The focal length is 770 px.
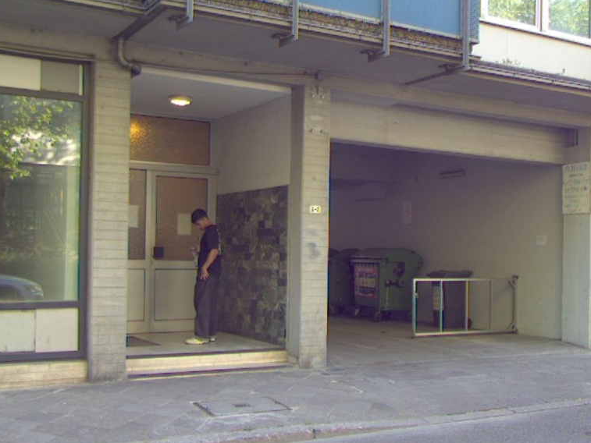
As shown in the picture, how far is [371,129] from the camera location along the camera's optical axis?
10681 mm

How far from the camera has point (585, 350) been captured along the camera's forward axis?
440 inches

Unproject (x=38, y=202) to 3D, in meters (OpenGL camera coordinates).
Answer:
(-3.25, 0.23, -9.77)

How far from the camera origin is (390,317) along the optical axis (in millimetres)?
14784

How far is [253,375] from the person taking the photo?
335 inches

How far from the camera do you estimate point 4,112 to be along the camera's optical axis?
939cm

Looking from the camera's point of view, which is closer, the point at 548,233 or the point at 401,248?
the point at 548,233

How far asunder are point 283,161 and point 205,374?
9.26 ft

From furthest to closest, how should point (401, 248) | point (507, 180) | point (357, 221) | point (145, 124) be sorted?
point (357, 221) → point (401, 248) → point (507, 180) → point (145, 124)

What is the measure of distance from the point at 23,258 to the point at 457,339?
649 cm

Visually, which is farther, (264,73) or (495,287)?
(495,287)

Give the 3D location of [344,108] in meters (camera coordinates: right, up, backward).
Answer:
(0.67, 1.47, -10.47)

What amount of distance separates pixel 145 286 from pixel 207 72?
3386 mm

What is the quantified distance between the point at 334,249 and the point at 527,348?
609 cm

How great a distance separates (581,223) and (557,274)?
92cm

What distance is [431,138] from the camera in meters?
11.2

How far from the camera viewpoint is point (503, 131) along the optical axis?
12.0 metres

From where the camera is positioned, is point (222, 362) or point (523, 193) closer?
point (222, 362)

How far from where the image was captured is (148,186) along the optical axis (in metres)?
11.1

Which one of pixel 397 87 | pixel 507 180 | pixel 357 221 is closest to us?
pixel 397 87

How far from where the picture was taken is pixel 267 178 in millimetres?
10122

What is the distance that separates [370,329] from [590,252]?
3683mm

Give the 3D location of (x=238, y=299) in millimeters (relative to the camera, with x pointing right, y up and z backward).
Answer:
(-790, -1056, -10676)
